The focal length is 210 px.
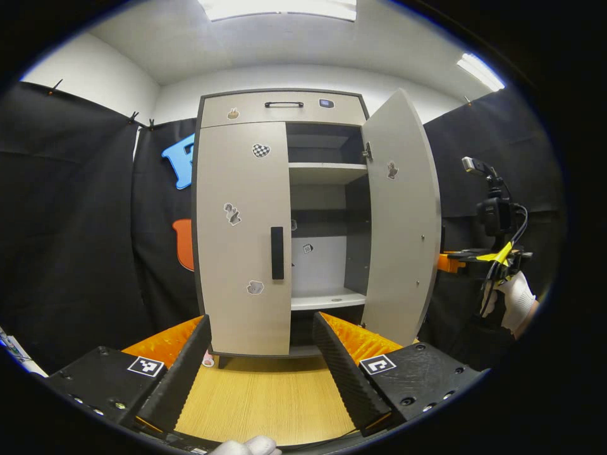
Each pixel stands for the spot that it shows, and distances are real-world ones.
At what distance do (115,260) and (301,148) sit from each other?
1.042 m

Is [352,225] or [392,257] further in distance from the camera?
[352,225]

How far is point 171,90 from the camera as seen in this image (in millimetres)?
1030

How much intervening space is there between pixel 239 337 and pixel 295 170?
58.5cm

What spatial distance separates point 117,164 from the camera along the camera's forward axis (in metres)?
0.640

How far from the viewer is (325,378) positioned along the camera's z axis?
22.22 inches

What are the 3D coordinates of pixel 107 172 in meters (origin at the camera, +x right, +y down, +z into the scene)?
(-0.904, -0.313, 0.584)

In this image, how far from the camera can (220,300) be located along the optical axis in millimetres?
492

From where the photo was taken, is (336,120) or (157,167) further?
(157,167)

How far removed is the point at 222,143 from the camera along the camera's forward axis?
1.540 ft

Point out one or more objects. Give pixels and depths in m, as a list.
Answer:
- black vertical handle [277,253]: 0.490 m
- grey shoe cabinet [242,221]: 0.490 m
- drawer [283,107]: 0.492 m

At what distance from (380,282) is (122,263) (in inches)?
43.39

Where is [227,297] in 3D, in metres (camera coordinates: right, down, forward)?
(-0.202, 0.220, 0.494)

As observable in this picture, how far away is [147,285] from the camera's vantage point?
0.846 meters

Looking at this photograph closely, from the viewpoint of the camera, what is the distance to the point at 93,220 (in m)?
0.516

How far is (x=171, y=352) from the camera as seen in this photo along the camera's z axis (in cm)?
7.2

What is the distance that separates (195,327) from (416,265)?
367mm
